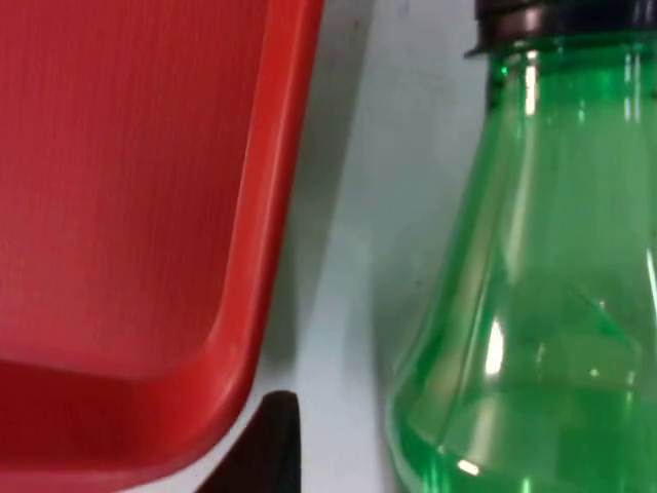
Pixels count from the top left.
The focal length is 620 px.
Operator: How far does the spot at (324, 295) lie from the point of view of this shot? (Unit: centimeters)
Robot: The spot at (324, 295) appears at a camera distance of 13.7 centimeters.
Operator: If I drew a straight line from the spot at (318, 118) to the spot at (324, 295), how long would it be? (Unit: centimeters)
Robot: The straight-line distance between the spot at (318, 118) and the spot at (324, 295) is 3.8 centimeters.
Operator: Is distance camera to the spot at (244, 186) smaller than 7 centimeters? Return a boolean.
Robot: False
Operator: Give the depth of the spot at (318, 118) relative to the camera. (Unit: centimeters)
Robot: The photo places the spot at (318, 118) at a depth of 12.8 centimeters.
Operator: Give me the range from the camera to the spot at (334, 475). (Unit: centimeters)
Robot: The spot at (334, 475) lies at roughly 14.6 centimeters from the camera.
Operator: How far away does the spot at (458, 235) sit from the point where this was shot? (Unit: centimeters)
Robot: The estimated depth of the spot at (458, 235) from the camera is 13.3 centimeters.
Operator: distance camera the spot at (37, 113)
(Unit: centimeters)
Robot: From the lens, the spot at (37, 113) is about 12.4 centimeters away.
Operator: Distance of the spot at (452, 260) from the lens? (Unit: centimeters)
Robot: The spot at (452, 260) appears at a camera distance of 13.4 centimeters.
